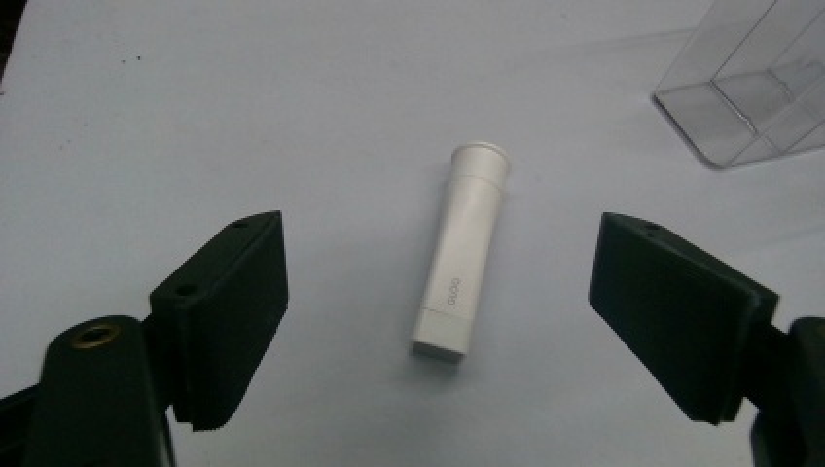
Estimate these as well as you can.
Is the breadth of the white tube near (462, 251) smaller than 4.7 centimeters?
yes
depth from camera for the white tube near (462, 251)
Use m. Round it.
0.16
